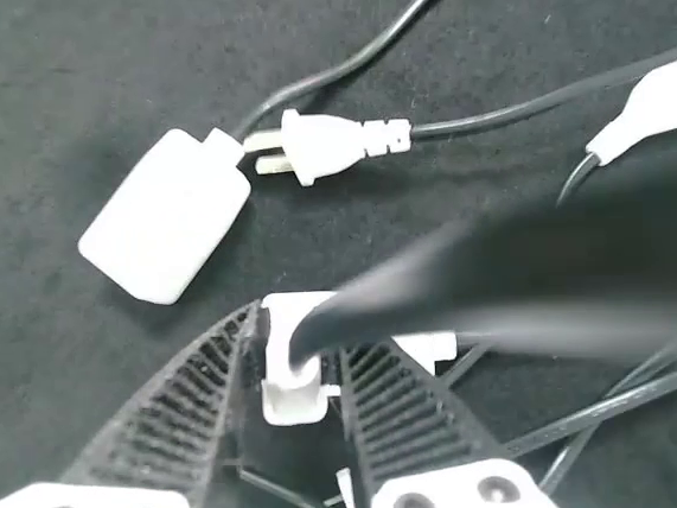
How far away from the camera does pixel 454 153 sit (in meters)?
0.178

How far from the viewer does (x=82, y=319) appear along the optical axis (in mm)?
173

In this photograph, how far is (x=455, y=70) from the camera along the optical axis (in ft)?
0.603

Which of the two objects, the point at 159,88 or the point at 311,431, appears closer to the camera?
the point at 311,431

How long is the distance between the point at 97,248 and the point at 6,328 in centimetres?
4.7

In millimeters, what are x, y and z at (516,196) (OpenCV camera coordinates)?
(57, -19, 175)

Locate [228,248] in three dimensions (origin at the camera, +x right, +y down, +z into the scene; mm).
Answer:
(-36, -2, 175)

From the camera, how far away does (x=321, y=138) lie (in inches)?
6.51

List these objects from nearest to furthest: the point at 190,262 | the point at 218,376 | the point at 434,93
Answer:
the point at 218,376, the point at 190,262, the point at 434,93

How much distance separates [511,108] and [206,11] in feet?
0.368

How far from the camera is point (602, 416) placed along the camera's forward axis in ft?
0.524

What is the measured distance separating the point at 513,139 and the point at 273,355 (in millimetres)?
110

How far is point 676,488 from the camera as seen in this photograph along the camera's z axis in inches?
6.21

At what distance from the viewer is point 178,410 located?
3.73 inches

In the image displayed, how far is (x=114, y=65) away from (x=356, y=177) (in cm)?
9.5

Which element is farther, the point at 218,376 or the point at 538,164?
the point at 538,164

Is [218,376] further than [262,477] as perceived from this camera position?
No

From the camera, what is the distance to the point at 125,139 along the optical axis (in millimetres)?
185

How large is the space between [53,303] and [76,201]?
0.035 m

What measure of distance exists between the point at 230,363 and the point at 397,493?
0.146ft

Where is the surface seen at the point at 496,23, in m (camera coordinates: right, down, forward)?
(0.054, -0.079, 0.186)

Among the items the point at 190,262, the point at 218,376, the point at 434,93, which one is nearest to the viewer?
the point at 218,376

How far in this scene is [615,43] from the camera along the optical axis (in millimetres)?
183
